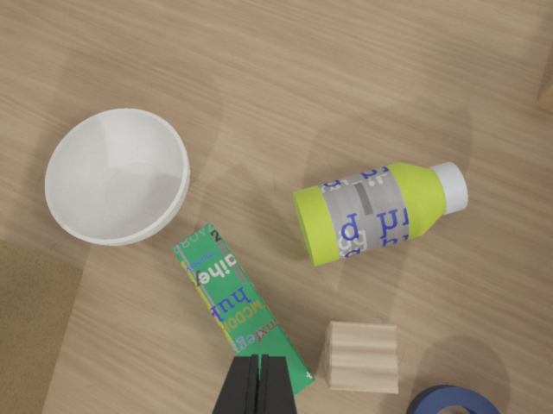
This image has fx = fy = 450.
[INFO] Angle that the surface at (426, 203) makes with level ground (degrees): 39°
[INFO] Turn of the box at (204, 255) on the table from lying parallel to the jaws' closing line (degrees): 56°
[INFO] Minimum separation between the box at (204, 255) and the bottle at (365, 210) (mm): 36 mm
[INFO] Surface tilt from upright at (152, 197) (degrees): 90°
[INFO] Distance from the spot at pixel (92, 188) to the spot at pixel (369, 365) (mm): 219 mm
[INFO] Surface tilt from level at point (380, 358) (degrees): 0°
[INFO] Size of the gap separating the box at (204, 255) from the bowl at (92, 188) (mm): 15 mm
